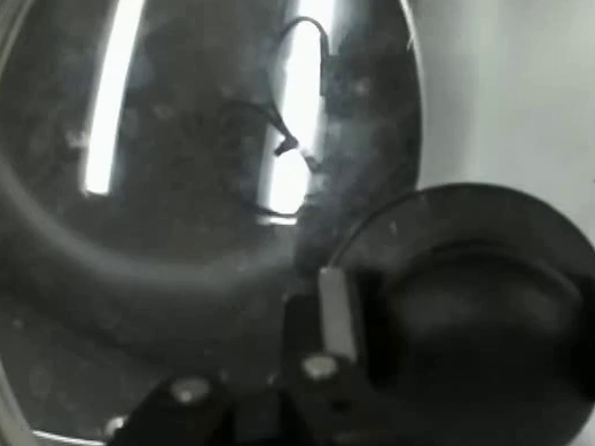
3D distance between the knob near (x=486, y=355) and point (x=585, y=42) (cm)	24
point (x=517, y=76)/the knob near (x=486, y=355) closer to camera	knob near (x=486, y=355)
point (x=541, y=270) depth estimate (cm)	16
